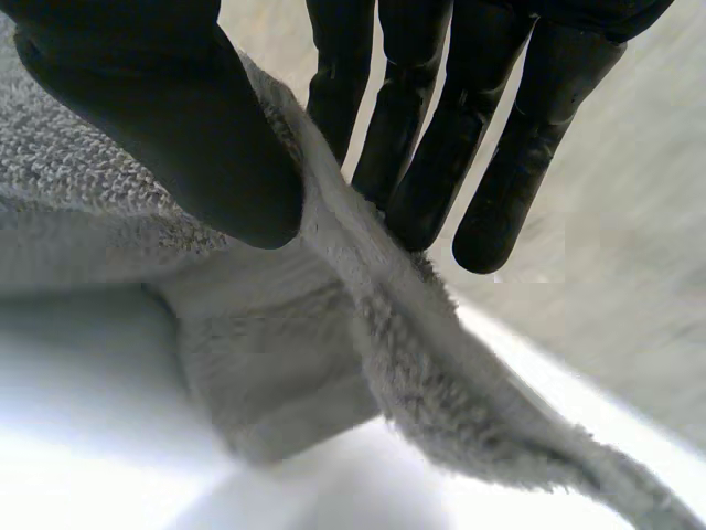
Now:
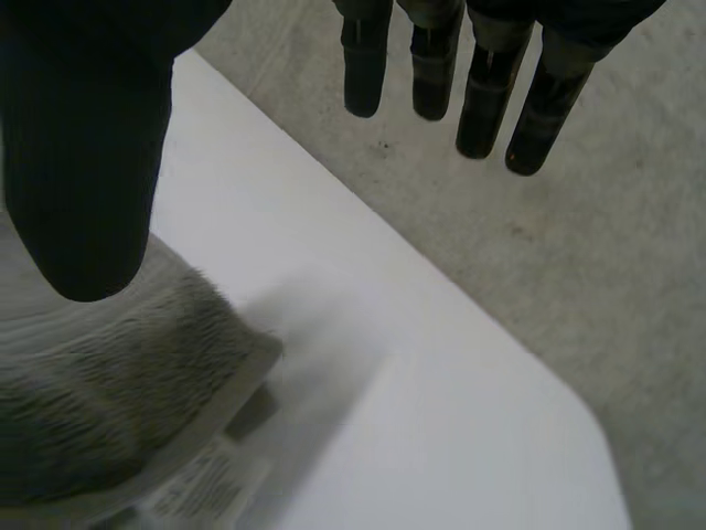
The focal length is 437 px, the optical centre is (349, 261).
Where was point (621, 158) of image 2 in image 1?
out of view
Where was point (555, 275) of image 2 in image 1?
out of view
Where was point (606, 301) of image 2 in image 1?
out of view
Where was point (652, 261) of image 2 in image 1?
out of view
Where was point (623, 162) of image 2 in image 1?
out of view
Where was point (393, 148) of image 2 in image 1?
[543, 224]
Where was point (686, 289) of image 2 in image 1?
out of view
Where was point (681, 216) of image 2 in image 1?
out of view
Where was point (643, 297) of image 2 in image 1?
out of view
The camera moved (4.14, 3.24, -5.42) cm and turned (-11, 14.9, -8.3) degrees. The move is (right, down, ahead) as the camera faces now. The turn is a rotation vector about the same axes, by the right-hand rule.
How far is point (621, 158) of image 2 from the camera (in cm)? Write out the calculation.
In image 1: out of view, so can't triangulate
Estimated depth: about 48.8 cm
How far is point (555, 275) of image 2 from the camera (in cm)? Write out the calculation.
In image 1: out of view, so can't triangulate
Estimated depth: about 54.5 cm
